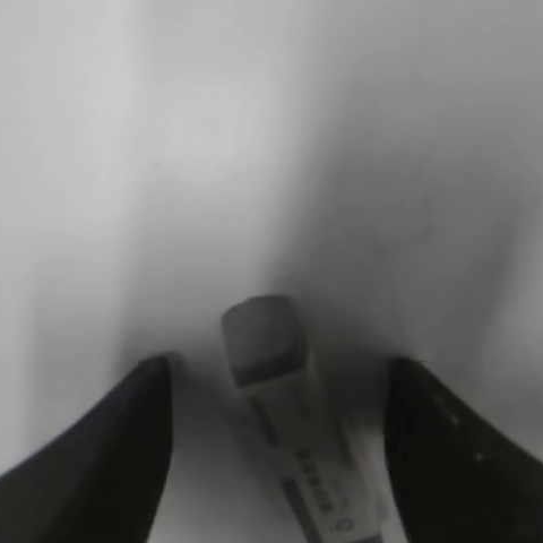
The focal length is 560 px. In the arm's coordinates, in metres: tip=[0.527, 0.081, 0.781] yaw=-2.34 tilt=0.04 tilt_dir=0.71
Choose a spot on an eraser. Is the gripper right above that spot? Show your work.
Eraser: pixel (282, 396)
Going straight down, the gripper lands at: (278, 416)
Error right in the image ≈ 0.001 m
Error up in the image ≈ 0.005 m
Image right, in the arm's axes = (cos(yaw), sin(yaw)) = (cos(-2.34), sin(-2.34)) = (-0.696, -0.718)
Image up, in the arm's axes = (-sin(yaw), cos(yaw)) = (0.718, -0.696)
Move = error right × image right + error up × image up = 0.001 × (-0.696, -0.718) + 0.005 × (0.718, -0.696) = (0.003, -0.004) m
Goal = tip + move = (0.527, 0.081) + (0.003, -0.004) = (0.530, 0.077) m
Length of the move = √(0.003² + (-0.004)²) = 0.005 m
Lined up (within 0.02 m)? 0.005 < 0.02, so yes
